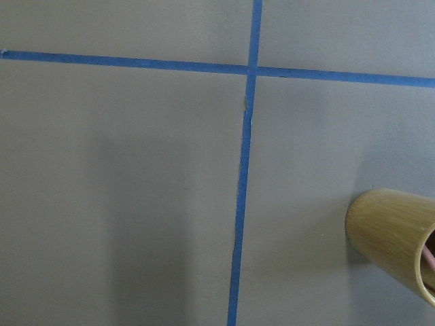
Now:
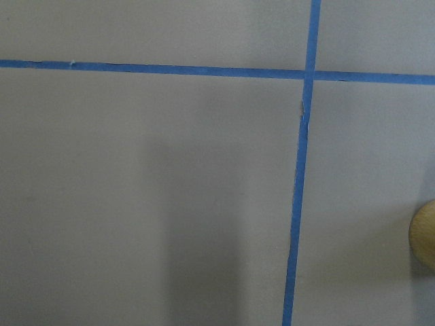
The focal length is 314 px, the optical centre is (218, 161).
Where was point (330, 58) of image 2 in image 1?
[272, 54]
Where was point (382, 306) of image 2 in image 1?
[321, 294]
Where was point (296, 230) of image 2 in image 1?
[241, 224]
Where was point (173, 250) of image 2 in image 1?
[117, 249]
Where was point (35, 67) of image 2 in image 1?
out of view
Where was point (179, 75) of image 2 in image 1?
[121, 67]
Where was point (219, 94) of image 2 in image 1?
[163, 88]
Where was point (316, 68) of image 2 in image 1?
[258, 64]
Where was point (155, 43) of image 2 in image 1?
[95, 33]
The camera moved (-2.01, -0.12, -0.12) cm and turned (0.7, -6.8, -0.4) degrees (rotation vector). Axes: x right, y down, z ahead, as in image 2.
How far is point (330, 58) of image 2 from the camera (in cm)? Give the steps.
In image 1: (272, 54)
Lens distortion: small
Without the rotation = (272, 54) rotated by (-0.7, 6.8, 0.4) degrees = (312, 56)
Disparity in x = 312 - 330 = -18 px
Pixels from centre = 312 - 218 = 94 px
Depth = (focal length × move right - pixels from centre × move ahead) / disparity = (314 × (-2.01) - 94 × (-0.12)) / (-18) = (-631.14 - (-11.28)) / (-18) = -619.86 / (-18) = 34.4 cm
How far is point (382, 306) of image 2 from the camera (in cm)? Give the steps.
In image 1: (321, 294)
Lens distortion: small
Without the rotation = (321, 294) rotated by (-0.7, 6.8, 0.4) degrees = (364, 306)
Disparity in x = 364 - 382 = -18 px
Pixels from centre = 364 - 218 = 146 px
Depth = (focal length × move right - pixels from centre × move ahead) / disparity = (314 × (-2.01) - 146 × (-0.12)) / (-18) = (-631.14 - (-17.52)) / (-18) = -613.62 / (-18) = 34.1 cm
